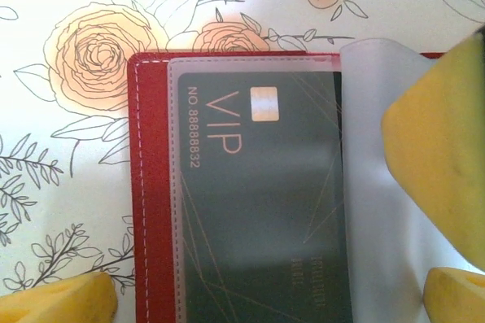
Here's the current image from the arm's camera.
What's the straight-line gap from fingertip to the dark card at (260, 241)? 0.013m
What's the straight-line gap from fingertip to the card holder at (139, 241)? 0.040m
